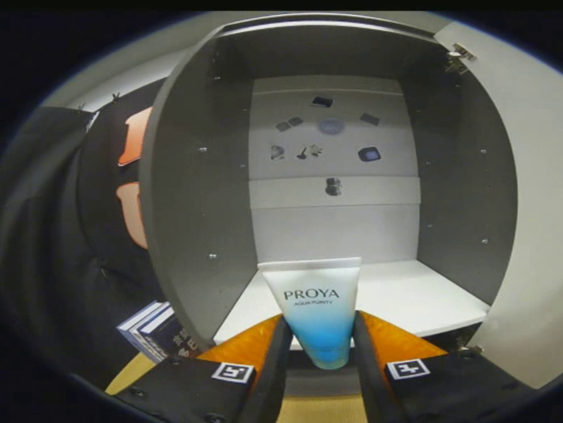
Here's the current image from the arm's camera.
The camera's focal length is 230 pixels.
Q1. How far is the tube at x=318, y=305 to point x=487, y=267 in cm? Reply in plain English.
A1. About 28.5 centimetres.

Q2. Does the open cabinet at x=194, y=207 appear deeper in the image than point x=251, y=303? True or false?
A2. false

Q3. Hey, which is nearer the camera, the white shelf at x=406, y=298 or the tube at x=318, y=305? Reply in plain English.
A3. The tube is closer to the camera.

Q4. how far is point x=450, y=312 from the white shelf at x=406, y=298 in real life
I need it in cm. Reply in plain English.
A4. They're about 7.7 centimetres apart.

